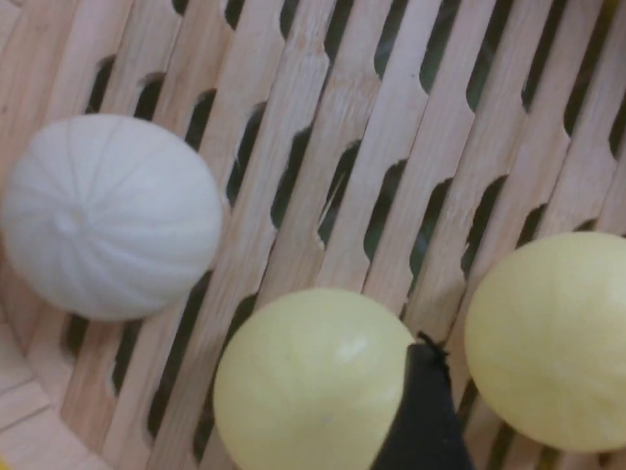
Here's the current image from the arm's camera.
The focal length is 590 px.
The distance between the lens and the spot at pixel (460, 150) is 0.164 meters.
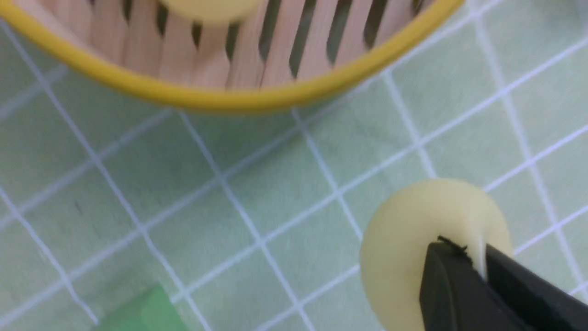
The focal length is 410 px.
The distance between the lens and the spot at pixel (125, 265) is 0.220 meters.
